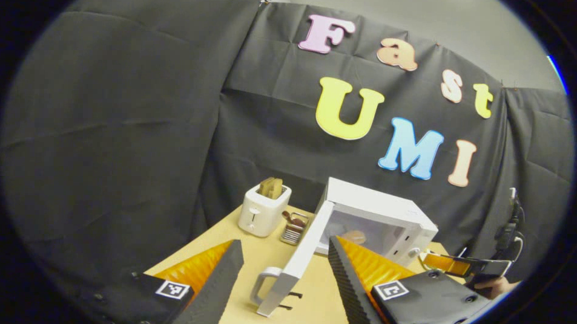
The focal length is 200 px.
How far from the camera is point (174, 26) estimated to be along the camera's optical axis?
0.449 m

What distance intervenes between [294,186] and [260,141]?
329 millimetres

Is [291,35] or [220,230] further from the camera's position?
[291,35]

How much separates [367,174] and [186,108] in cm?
98.5

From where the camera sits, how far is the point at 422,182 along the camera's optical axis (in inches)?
37.18

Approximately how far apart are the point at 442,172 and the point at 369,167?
51.1 cm

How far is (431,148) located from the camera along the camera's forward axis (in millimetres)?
894

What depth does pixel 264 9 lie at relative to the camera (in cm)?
84.7

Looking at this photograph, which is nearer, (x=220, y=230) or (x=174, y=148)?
(x=220, y=230)

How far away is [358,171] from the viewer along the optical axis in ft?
3.299

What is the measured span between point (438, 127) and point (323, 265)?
1.025 m

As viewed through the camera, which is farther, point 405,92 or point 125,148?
point 405,92

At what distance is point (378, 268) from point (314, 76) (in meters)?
1.032

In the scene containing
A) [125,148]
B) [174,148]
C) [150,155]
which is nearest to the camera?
[125,148]

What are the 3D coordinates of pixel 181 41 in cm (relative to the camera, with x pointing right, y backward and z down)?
(-42.4, -52.9, -53.5)

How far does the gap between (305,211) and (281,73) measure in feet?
2.745

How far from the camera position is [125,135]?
19.22 inches

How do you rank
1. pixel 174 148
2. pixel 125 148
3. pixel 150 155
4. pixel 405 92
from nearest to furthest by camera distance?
1. pixel 125 148
2. pixel 150 155
3. pixel 174 148
4. pixel 405 92

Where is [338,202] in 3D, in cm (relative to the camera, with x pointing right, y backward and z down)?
(15.9, -58.7, 14.8)

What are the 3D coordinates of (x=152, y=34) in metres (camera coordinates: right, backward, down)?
(-0.470, -0.392, -0.492)

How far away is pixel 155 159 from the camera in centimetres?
66.1

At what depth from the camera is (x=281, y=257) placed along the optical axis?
0.593 metres

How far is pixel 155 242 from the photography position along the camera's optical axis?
0.728 m
